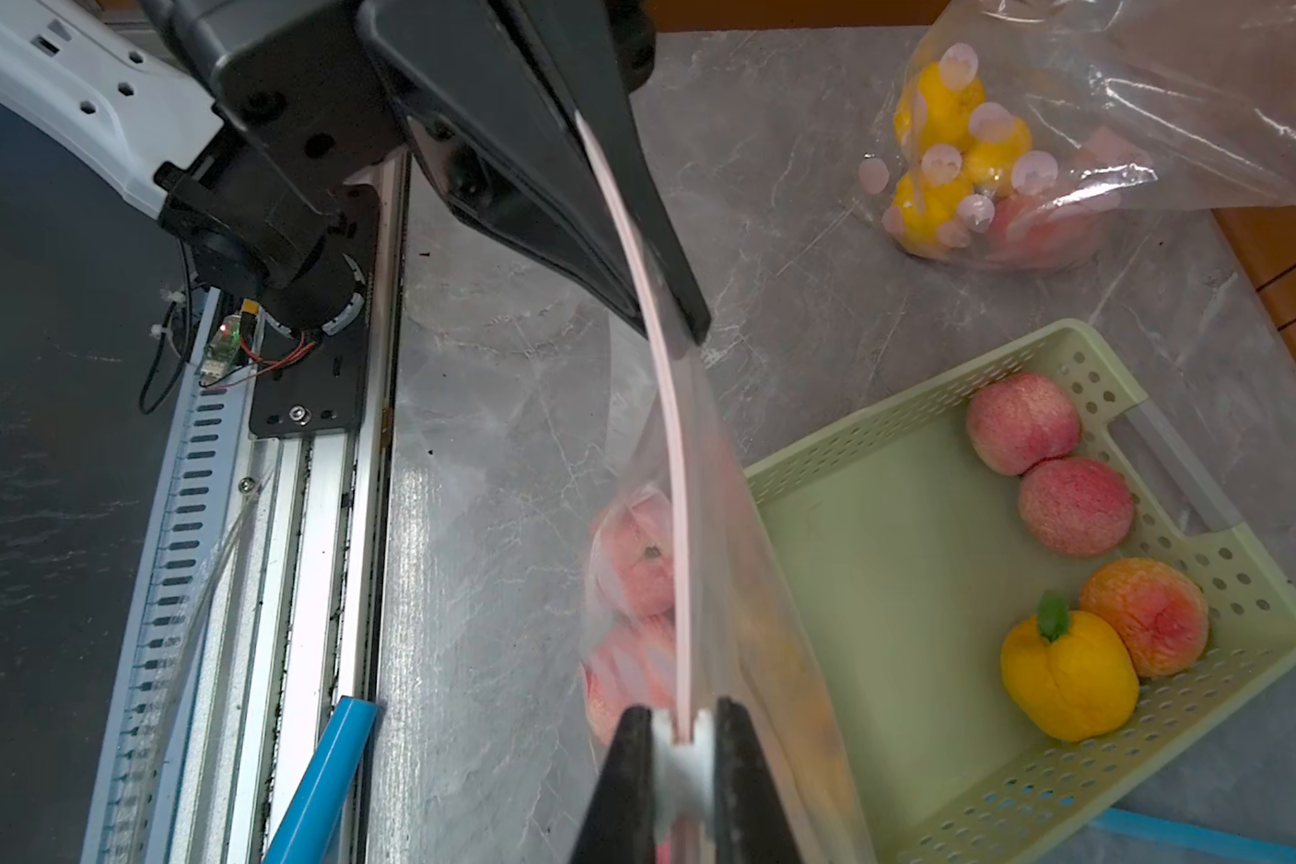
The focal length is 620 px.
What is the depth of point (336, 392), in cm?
43.1
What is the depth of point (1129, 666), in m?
0.344
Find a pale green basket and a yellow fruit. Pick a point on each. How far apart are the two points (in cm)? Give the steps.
Pale green basket: at (911, 558), depth ≈ 41.7 cm
Yellow fruit: at (1065, 659), depth ≈ 34.7 cm
Offset in the image plane ≈ 7.0 cm
Depth offset = 41.7 - 34.7 = 7.0 cm
Total distance = √(offset in the image plane² + depth offset²) = √(7.0² + 7.0²) = 9.9 cm
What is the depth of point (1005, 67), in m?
0.371
